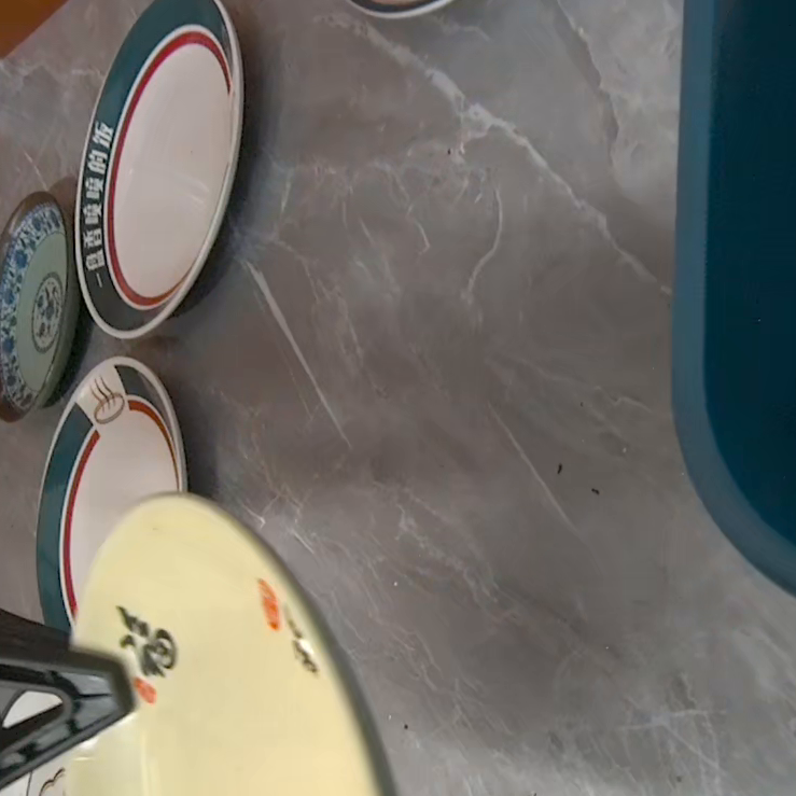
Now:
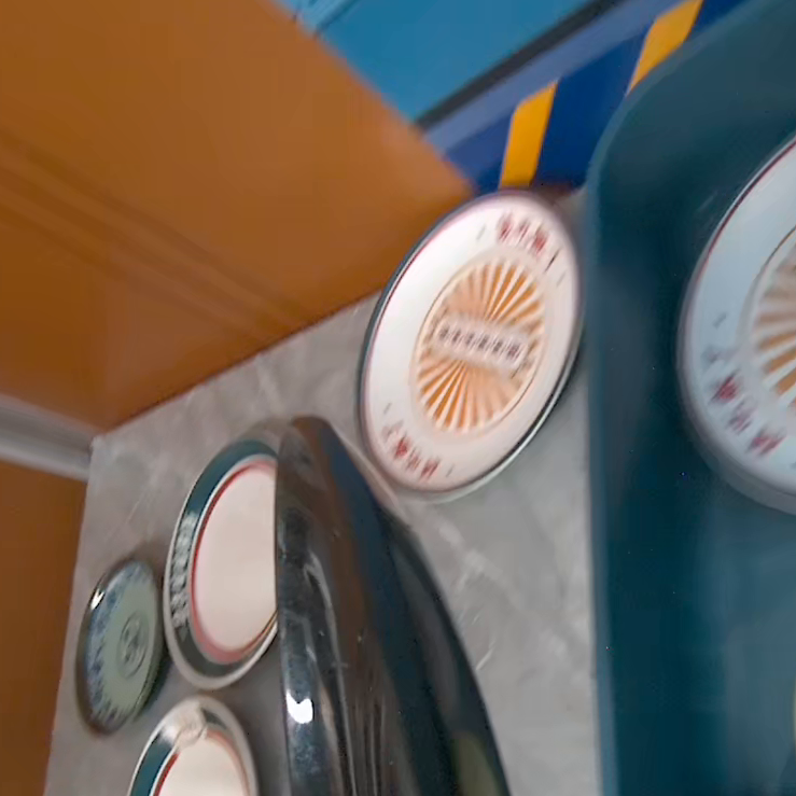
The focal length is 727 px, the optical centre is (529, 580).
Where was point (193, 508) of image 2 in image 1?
[108, 113]
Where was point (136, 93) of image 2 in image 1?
out of view
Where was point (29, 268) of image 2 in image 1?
out of view
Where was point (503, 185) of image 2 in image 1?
out of view
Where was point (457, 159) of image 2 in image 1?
out of view
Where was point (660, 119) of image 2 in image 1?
out of view
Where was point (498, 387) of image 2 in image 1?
out of view
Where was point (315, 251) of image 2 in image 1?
out of view
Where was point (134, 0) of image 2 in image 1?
out of view
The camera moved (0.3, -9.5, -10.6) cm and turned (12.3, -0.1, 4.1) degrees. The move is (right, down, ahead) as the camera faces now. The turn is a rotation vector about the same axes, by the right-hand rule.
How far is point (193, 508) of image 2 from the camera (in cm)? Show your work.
Match in image 1: (108, 113)
Lens distortion: small, but non-square pixels can throw off triangulation
Depth by eye ≈ 60.3 cm
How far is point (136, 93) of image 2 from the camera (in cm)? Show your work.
Match in image 1: out of view, so can't triangulate
Depth by eye ≈ 39.3 cm
